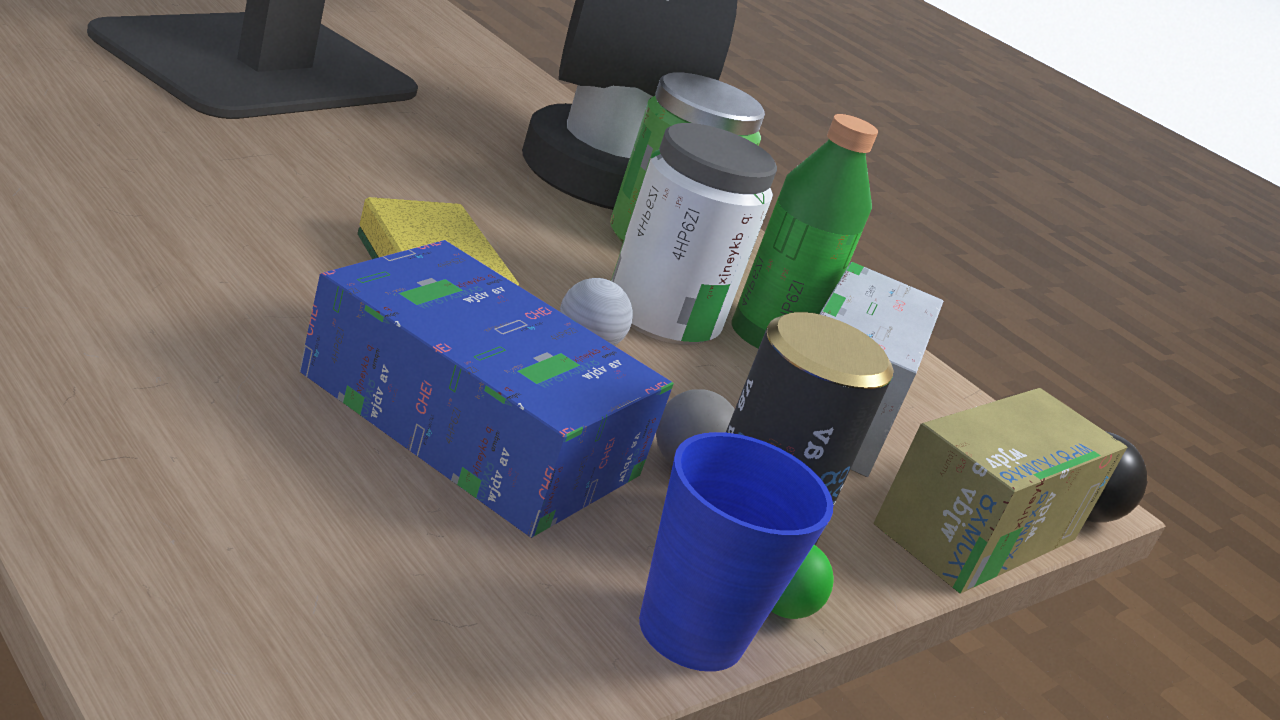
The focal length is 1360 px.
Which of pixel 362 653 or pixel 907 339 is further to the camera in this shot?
pixel 907 339

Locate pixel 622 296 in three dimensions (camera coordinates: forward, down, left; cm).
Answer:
(83.1, -3.9, 1.1)

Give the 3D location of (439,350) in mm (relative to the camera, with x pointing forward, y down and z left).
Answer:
(669, -5, 99)

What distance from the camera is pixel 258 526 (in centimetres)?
61.3

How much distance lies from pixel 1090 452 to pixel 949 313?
2.238 m

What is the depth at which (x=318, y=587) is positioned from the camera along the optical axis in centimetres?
59.1

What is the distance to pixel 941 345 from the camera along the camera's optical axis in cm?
280.0

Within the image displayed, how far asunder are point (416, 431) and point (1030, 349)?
95.69 inches

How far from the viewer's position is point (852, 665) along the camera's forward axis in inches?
26.80

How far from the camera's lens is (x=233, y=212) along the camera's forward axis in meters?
0.864

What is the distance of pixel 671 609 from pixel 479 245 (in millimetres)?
338

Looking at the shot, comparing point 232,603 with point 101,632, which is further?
point 232,603

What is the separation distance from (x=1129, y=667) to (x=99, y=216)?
65.53 inches

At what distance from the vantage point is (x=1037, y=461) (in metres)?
0.740

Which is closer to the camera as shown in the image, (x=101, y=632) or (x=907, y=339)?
(x=101, y=632)

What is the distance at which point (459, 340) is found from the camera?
68.3 centimetres

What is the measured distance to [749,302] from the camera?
36.19 inches
